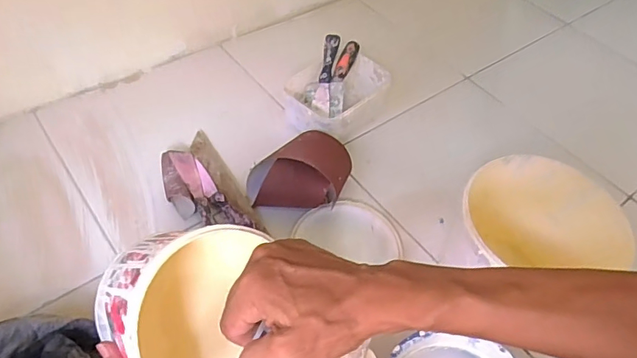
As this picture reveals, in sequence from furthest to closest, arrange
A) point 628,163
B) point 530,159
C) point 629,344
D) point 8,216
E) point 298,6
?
point 298,6, point 628,163, point 8,216, point 530,159, point 629,344

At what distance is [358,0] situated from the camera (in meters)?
1.19

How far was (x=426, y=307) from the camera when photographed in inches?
11.46

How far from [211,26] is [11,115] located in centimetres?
42.8

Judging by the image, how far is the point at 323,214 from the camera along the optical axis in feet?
2.56

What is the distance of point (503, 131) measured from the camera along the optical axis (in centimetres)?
97.5

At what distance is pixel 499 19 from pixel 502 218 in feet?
2.12

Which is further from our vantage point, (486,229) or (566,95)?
(566,95)

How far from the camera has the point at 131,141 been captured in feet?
2.85

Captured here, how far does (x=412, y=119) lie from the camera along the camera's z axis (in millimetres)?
966

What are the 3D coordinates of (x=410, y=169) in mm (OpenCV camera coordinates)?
(173, -18, 891)

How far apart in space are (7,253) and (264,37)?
66.9cm

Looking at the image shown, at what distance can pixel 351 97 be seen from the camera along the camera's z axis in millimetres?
986

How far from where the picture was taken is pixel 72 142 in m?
0.85

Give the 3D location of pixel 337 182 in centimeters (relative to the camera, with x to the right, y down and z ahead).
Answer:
(3.1, 0.6, 77.6)

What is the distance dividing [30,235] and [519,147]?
0.90m

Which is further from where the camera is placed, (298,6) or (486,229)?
(298,6)

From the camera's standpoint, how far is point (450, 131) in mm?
968

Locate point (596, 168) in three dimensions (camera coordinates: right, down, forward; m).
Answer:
(0.535, -0.019, 0.907)

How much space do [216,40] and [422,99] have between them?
472 millimetres

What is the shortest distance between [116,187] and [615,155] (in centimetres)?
92.6

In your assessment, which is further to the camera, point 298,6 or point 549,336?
point 298,6

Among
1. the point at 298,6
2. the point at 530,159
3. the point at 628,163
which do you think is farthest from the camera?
the point at 298,6
